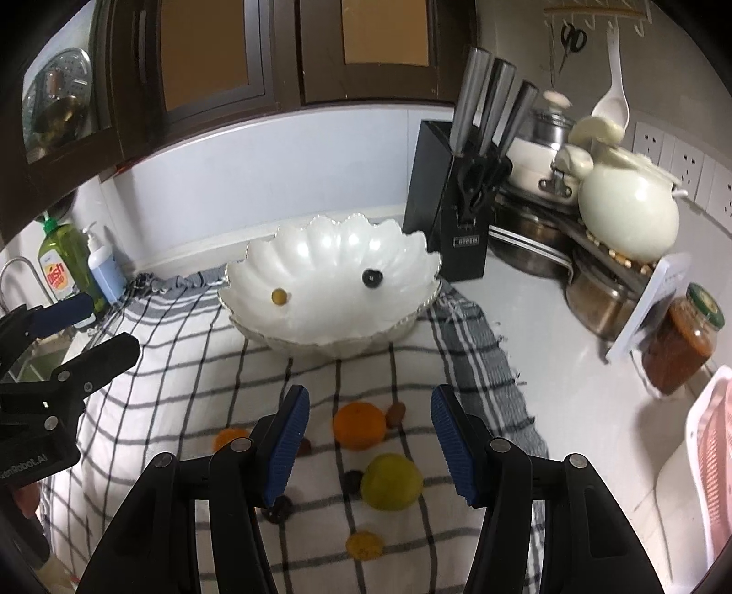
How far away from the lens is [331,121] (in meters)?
0.38

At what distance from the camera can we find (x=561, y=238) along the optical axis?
0.36 m

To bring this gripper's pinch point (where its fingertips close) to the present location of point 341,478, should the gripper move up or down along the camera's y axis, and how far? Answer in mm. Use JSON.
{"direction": "down", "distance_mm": 107}

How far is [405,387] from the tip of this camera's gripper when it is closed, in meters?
0.17

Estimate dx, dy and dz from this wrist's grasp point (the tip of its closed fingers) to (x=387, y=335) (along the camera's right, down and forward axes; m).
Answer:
(0.016, -0.016, 0.145)

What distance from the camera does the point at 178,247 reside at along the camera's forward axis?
448 millimetres

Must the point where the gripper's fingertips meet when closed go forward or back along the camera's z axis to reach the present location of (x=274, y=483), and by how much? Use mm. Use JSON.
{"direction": "back", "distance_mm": 62}

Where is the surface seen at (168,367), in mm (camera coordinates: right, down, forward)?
(-275, 72, 307)

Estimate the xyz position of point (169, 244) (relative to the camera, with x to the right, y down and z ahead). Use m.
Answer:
(-0.393, -0.137, 0.438)

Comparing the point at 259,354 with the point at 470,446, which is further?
the point at 259,354

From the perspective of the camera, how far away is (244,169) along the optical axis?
1.299 ft

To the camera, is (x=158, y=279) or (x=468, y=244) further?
(x=158, y=279)

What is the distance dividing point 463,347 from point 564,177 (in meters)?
0.30

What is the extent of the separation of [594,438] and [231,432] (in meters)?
0.37

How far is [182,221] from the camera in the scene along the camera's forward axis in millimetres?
419

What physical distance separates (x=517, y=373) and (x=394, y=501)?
0.20m

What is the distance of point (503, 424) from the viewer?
0.24 meters

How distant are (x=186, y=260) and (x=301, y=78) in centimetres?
40.7

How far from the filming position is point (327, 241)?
0.45 metres

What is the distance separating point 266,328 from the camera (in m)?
0.33

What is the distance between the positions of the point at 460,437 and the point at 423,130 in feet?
1.25

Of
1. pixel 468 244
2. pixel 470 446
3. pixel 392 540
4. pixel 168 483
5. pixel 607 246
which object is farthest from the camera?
pixel 468 244

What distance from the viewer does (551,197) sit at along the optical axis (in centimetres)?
34.2

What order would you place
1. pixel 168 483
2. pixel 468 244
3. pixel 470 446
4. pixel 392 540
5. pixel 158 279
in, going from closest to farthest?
pixel 168 483
pixel 470 446
pixel 392 540
pixel 468 244
pixel 158 279

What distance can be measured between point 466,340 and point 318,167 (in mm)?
366

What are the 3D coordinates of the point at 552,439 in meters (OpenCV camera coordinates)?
(0.186, 0.128, 0.224)
